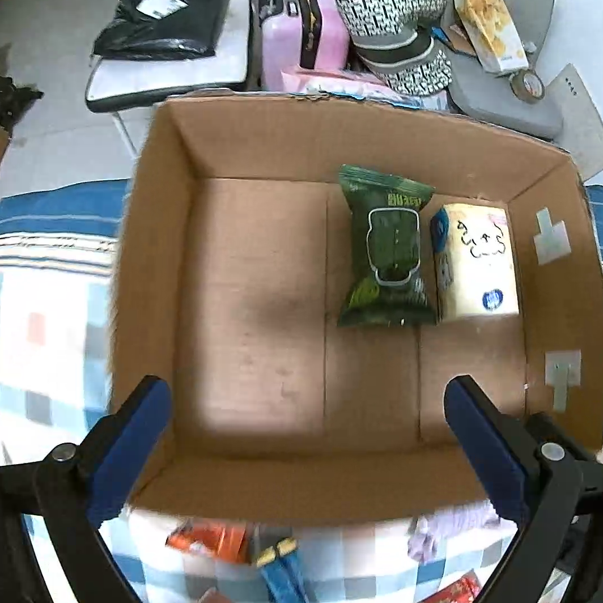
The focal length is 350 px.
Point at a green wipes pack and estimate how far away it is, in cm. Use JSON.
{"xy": [386, 249], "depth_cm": 25.0}
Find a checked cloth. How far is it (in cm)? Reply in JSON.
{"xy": [42, 323], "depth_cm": 24.1}
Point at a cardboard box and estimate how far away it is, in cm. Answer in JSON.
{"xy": [246, 340], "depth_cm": 26.3}
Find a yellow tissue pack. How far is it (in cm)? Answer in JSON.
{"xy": [476, 258], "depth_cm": 24.9}
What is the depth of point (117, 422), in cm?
7.7
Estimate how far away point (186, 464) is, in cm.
21.6
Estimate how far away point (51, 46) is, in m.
1.199
